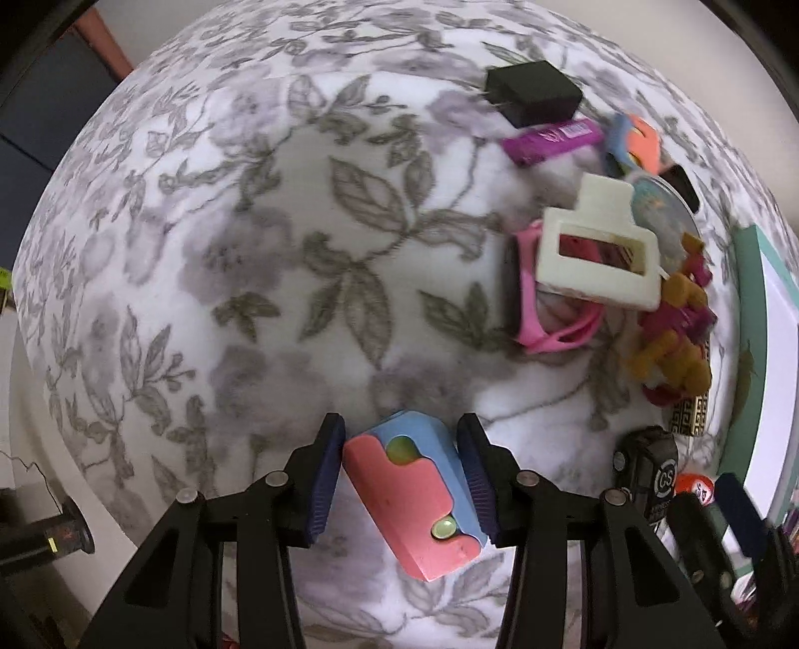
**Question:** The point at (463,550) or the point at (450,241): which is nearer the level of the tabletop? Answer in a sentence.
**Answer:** It's the point at (450,241).

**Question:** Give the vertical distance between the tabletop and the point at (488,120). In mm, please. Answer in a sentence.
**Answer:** It's 0 mm up.

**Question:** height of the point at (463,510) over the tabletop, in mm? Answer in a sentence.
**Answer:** Its height is 18 mm.

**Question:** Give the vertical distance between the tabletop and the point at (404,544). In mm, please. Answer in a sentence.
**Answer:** It's 23 mm up.

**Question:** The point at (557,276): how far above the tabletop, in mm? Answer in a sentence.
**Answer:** Its height is 32 mm.

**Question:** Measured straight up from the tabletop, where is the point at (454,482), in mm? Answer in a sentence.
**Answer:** It's 18 mm up.

